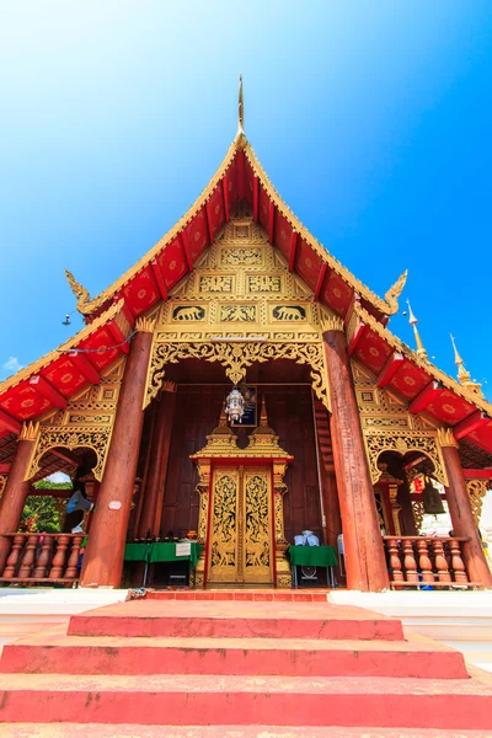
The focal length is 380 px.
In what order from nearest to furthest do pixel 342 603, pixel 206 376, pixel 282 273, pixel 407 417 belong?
1. pixel 342 603
2. pixel 407 417
3. pixel 282 273
4. pixel 206 376

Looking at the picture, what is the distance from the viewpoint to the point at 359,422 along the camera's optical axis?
5930 mm

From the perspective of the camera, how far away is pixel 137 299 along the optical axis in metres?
6.73

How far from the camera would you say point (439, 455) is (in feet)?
18.7

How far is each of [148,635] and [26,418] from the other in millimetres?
4364

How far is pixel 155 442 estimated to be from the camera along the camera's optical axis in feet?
27.2

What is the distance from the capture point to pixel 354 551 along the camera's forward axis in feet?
16.6

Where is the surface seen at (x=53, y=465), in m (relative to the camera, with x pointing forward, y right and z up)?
(8.92, -4.48, -2.25)

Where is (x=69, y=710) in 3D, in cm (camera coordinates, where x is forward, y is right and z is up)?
(181, -83, -161)

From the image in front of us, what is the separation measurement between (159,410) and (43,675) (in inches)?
261

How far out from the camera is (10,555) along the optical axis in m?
5.11

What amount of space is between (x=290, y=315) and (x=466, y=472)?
379 cm

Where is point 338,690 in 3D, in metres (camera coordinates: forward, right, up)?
(1.88, 0.46, -1.58)

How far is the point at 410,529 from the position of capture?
809cm

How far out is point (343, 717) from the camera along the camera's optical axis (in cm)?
178

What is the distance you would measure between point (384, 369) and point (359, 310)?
1001mm

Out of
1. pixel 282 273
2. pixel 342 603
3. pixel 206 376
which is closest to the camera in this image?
pixel 342 603

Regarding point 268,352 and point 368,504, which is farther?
point 268,352

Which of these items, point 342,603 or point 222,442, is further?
point 222,442

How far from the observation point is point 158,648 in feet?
7.23

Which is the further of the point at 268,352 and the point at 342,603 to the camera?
the point at 268,352

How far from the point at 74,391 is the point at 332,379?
4.19 m

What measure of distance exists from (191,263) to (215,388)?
313cm
